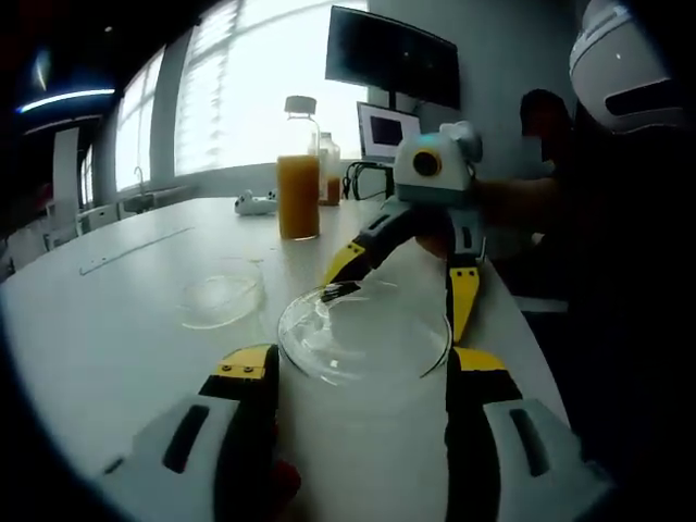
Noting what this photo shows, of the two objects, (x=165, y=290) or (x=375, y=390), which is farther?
(x=165, y=290)

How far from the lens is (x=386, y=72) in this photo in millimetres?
685

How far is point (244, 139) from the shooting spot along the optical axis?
1294mm

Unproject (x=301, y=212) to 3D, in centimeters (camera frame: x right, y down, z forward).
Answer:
(-8.5, -6.3, 34.9)

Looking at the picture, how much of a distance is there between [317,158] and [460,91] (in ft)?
3.300

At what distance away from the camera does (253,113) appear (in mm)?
1220

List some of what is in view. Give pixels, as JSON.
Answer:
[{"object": "clear petri dish", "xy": [364, 332]}, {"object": "white table", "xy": [121, 315]}]

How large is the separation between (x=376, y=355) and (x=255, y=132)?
5.146 ft

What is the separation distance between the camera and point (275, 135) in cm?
124.0

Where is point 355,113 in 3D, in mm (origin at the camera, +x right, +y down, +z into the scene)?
(-6, -761, 1099)

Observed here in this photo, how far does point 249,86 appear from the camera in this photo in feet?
3.800

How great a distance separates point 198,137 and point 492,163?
2.057 meters

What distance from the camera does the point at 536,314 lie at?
283 millimetres

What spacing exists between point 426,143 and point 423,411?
0.198 m

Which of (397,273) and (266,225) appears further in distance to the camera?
(266,225)

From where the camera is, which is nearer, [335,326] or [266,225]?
[335,326]

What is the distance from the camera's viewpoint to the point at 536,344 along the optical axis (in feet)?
0.425

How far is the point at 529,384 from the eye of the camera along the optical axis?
9.9 cm
